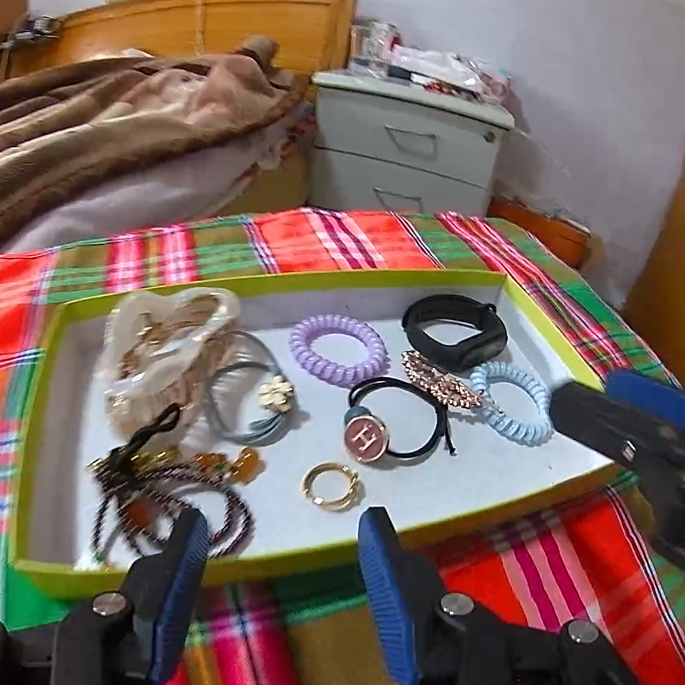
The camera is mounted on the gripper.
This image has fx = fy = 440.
Operator: Width of the round pink charm at (364,435) please. (in centimeters) Leave out the unit.
Robot: 2.0
Operator: How much distance separates the camera from the tray at (495,481)? (in centimeters) Leave out the unit.
Robot: 18.8
Operator: Give me the range from the camera to the round pink charm at (364,435). (in centimeters) Leave out the unit.
Robot: 18.8
